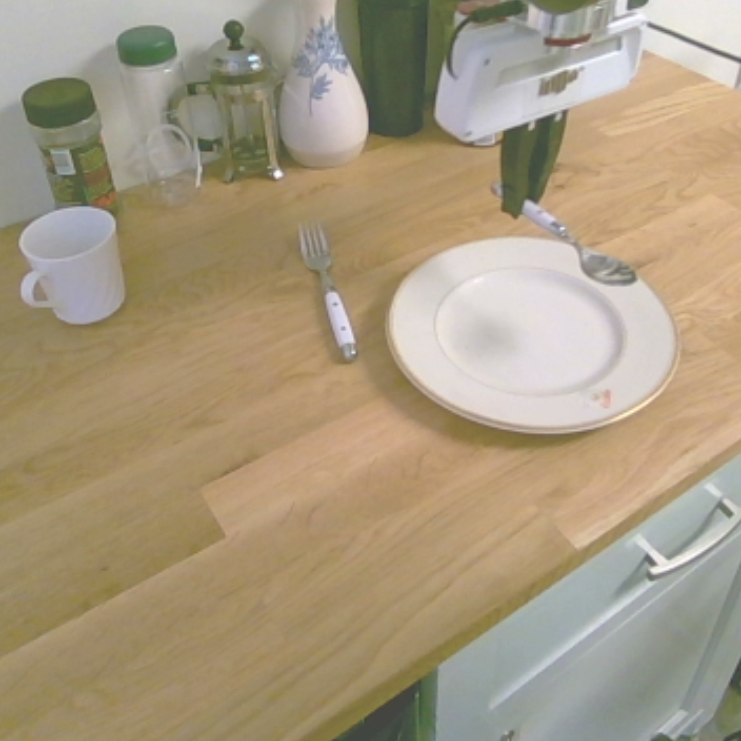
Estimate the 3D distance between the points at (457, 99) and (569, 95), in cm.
11.7
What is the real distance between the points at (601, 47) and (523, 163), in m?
0.111
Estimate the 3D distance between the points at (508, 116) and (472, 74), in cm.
6.0
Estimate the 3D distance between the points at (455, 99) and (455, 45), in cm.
4.0
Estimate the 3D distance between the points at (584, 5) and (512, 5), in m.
0.144
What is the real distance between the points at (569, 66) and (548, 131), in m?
0.059
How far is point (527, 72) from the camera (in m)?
0.631
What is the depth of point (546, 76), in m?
0.643
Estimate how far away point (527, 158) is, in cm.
69.1
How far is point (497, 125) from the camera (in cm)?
63.6
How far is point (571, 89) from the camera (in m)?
0.669
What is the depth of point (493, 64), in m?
0.600
